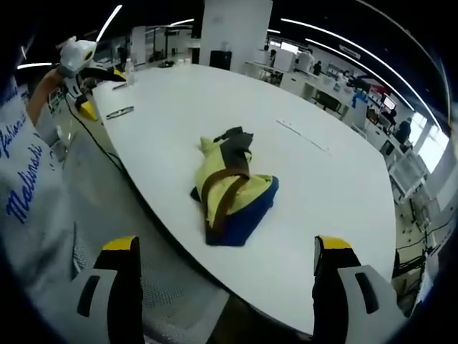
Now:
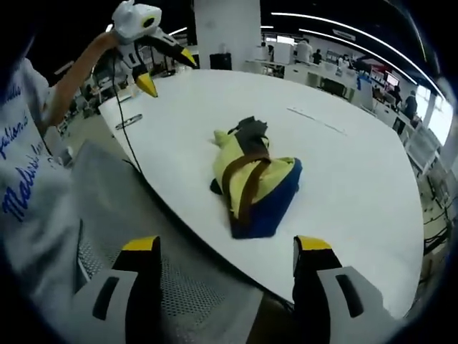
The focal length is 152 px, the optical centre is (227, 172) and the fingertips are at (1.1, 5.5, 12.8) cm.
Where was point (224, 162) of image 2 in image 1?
[206, 172]
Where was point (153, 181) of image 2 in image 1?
[137, 180]
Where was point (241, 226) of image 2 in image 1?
[214, 234]
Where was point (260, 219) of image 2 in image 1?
[233, 230]
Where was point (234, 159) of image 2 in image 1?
[215, 171]
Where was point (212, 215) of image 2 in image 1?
[189, 220]
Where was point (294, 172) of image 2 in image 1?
[270, 190]
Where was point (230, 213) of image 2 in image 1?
[205, 222]
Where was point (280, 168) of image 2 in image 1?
[257, 186]
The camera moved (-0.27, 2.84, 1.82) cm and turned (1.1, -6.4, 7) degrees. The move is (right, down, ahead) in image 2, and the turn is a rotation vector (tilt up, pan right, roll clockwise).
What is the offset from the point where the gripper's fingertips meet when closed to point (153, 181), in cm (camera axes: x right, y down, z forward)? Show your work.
In image 1: (137, 180)
Lens distortion: too large to triangulate
Depth ≈ 32.1 cm
Right of the camera ≈ -17.0 cm
Down from the camera ≈ 2.2 cm
Offset = (right, down, depth) − fingertips = (-17.0, 2.2, 32.1) − (1.1, 5.5, 12.8) = (-18.1, -3.3, 19.3) cm
Between the fingers? no
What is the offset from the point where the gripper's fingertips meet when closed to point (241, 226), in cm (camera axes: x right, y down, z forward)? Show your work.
In image 1: (214, 234)
Lens distortion: too large to triangulate
Depth ≈ 22.8 cm
Right of the camera ≈ 2.3 cm
Down from the camera ≈ 8.6 cm
Offset = (right, down, depth) − fingertips = (2.3, 8.6, 22.8) − (1.1, 5.5, 12.8) = (1.2, 3.1, 10.0) cm
Between the fingers? no
